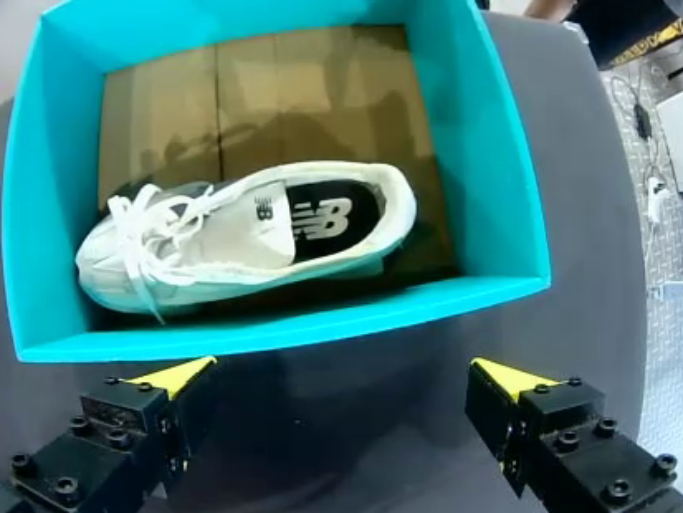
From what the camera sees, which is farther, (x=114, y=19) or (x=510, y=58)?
(x=510, y=58)

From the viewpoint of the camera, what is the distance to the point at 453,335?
32.9 centimetres

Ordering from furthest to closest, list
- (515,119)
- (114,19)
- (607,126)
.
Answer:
(607,126), (114,19), (515,119)

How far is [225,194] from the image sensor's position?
22.3cm

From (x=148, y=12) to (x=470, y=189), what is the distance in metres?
0.339

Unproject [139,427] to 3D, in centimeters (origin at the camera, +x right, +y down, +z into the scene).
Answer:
(-4.6, 4.0, 6.3)

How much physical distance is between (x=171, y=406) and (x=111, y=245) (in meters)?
0.211

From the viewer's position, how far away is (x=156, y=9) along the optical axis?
0.228m

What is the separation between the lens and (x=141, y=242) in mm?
218

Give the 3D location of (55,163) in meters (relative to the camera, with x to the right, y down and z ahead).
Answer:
(-0.254, -0.078, 0.223)

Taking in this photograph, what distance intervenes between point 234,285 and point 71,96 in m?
0.264

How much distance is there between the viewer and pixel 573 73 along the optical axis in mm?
360

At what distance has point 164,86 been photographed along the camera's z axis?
304mm

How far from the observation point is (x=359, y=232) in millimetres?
273

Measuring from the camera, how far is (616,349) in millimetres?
348

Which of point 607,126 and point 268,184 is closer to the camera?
point 268,184

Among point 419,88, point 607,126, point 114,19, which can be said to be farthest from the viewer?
point 607,126

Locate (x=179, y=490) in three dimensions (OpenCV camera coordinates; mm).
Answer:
(-183, 269, 299)

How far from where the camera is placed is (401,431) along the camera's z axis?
32.1 cm

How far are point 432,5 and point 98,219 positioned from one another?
388mm

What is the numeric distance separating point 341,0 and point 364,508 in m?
0.537

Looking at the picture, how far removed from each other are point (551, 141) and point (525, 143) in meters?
0.216

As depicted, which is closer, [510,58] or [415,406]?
[415,406]
